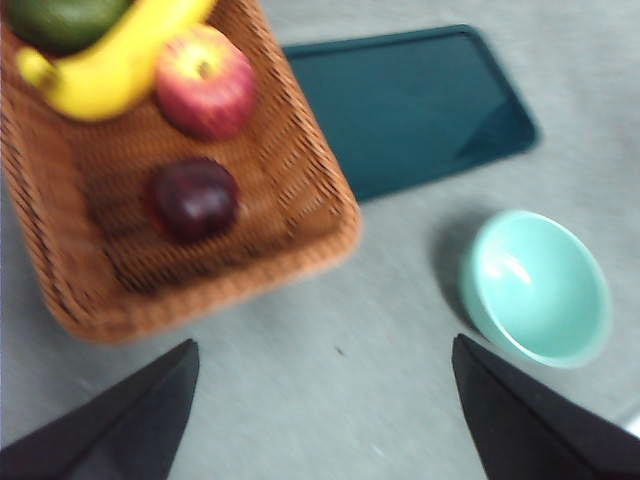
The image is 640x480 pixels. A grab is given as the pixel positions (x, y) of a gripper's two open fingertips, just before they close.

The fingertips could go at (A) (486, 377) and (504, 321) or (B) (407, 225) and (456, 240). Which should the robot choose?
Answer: A

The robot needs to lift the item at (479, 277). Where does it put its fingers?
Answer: [[494, 203], [514, 260]]

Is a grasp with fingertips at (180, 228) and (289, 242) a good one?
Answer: No

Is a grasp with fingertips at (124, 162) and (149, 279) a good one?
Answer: No

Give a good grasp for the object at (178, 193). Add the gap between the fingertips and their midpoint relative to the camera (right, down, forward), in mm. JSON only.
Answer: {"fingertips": [[125, 203], [252, 214]], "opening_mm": 82, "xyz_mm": [-92, -21, 307]}

